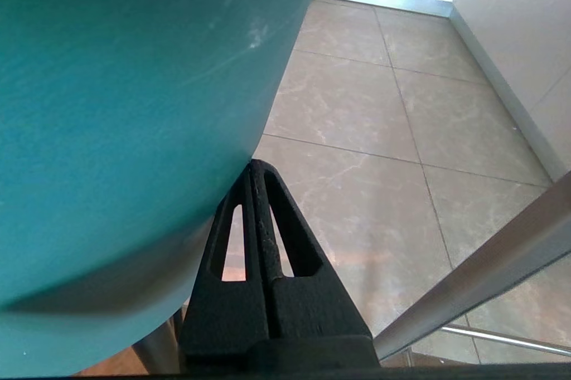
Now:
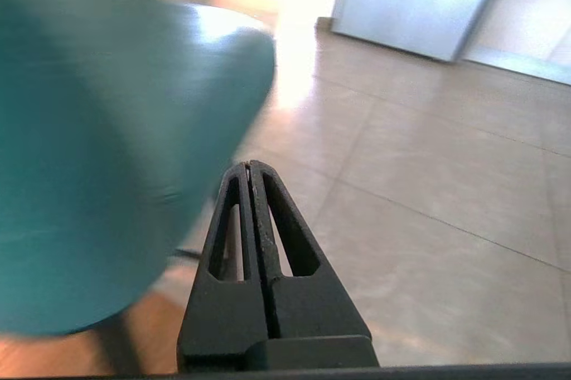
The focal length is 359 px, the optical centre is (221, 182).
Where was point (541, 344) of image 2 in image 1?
[417, 226]
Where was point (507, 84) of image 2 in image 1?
[353, 14]
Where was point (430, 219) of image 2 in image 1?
[320, 146]
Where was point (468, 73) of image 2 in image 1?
[322, 8]
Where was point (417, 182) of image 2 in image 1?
[302, 115]
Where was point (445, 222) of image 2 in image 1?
[332, 145]
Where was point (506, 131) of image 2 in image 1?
[361, 56]
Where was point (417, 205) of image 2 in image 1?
[307, 136]
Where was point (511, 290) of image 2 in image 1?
[390, 190]
